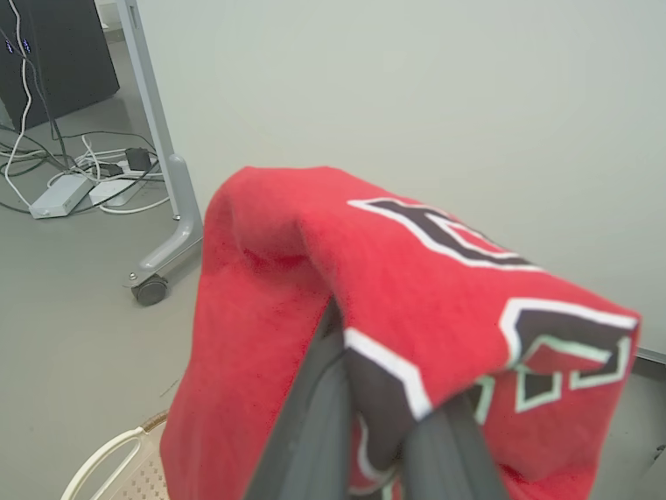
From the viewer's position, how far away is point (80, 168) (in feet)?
4.38

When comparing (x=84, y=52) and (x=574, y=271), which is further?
(x=84, y=52)

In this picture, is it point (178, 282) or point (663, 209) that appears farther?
point (178, 282)

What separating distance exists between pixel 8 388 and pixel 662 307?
1.04 meters

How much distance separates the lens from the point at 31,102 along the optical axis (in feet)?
5.36

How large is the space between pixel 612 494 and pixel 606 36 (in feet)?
1.92

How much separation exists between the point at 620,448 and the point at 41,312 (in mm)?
1052

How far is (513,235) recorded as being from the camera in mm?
623

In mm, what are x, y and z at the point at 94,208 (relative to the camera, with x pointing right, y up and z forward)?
(-634, 110, 1198)

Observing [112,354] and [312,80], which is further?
[112,354]

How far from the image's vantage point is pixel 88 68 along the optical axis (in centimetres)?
188.4

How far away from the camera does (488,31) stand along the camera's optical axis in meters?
0.49

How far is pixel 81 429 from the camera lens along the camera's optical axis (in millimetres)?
671

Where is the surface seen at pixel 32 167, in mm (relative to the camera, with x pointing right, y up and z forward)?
(-935, 257, 1410)

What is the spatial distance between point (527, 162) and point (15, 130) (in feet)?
5.79

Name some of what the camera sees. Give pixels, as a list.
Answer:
- jersey [418, 288]

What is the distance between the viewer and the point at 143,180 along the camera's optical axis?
1.30m

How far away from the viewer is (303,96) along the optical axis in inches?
26.15
